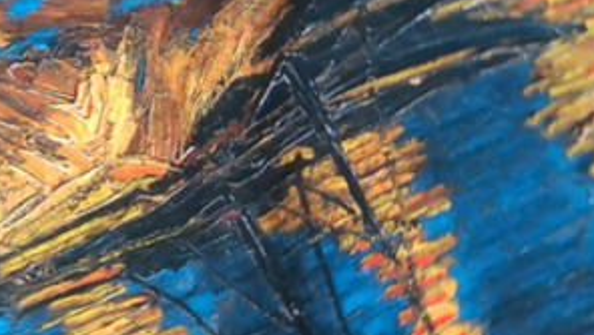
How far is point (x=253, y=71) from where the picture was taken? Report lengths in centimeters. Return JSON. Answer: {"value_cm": 41.1}
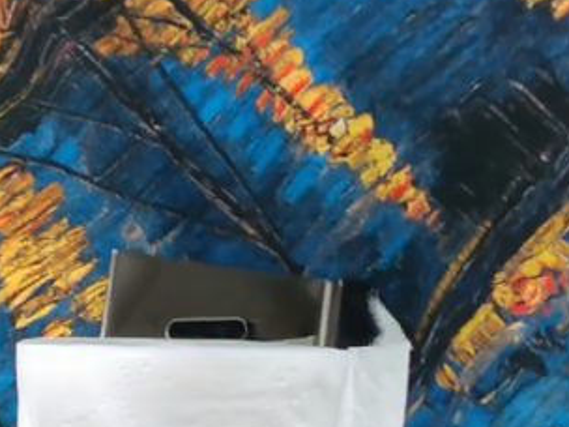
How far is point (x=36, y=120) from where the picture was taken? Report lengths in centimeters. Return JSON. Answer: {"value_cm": 38.8}
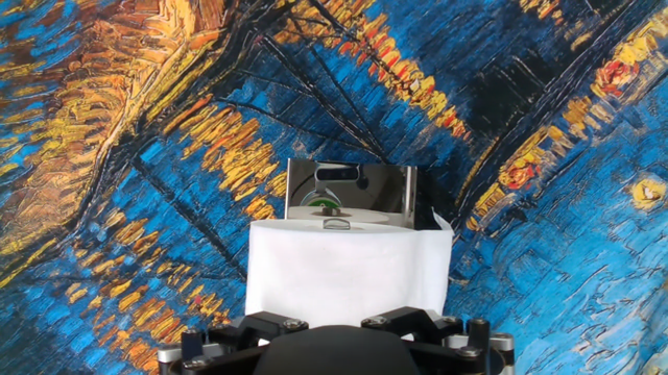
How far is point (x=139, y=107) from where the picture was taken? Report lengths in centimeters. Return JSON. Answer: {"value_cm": 39.0}
